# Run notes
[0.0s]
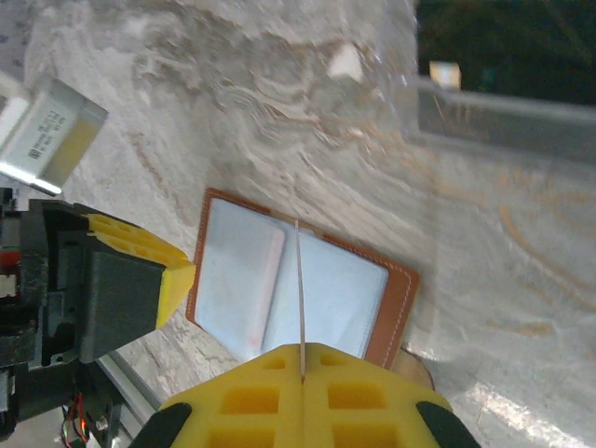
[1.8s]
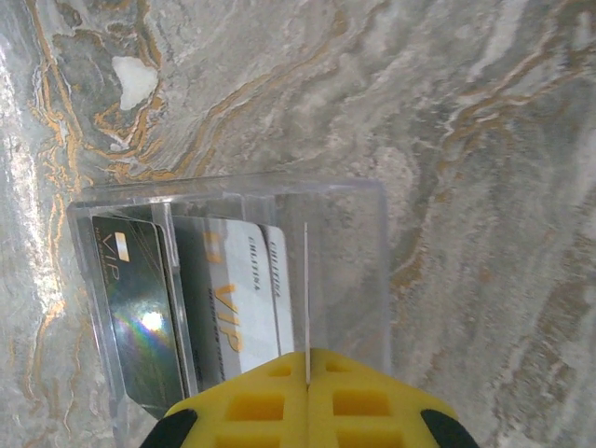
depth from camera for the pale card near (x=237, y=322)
The pale card near (x=237, y=322) sits about 5.1 inches away.
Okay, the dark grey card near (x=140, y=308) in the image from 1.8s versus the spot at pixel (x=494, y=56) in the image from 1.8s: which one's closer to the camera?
It looks like the dark grey card near (x=140, y=308) in the image from 1.8s is nearer.
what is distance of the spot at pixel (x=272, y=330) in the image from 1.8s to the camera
Around 4.7 inches.
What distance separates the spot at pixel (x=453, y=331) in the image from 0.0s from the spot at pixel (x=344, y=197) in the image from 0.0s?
I'd say 3.3 inches.
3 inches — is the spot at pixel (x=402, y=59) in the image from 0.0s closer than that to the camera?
no
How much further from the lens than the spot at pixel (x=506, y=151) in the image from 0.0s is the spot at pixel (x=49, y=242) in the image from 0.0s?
That's about 1.0 inches.
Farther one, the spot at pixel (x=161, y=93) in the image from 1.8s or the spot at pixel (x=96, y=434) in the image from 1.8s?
The spot at pixel (x=96, y=434) in the image from 1.8s is further away.
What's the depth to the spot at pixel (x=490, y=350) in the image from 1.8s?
The spot at pixel (x=490, y=350) in the image from 1.8s sits about 7.6 inches away.
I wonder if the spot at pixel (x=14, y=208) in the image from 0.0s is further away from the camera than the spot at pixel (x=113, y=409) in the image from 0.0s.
no
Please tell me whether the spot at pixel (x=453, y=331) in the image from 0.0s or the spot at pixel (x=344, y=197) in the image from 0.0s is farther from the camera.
The farther one is the spot at pixel (x=344, y=197) in the image from 0.0s.
